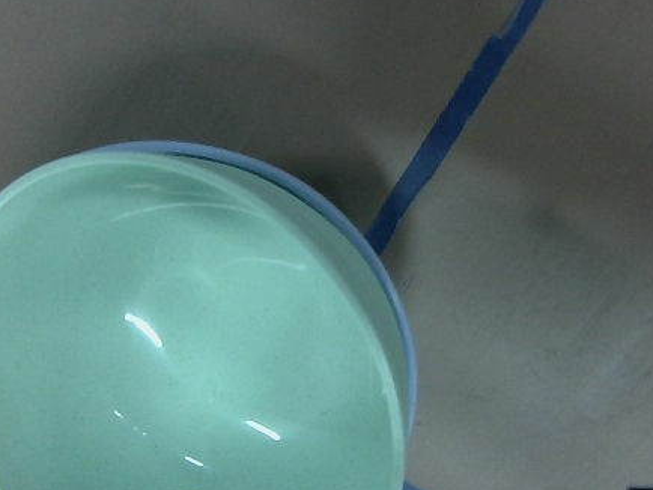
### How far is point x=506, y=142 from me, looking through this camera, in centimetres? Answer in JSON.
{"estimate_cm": 25.7}

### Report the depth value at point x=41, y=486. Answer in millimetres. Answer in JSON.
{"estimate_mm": 243}

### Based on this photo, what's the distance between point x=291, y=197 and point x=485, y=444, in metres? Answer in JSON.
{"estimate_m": 0.158}

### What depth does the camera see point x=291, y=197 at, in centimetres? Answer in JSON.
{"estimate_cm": 19.5}

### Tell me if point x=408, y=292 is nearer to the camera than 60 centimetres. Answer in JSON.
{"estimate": true}

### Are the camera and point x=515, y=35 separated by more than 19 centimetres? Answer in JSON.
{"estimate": true}

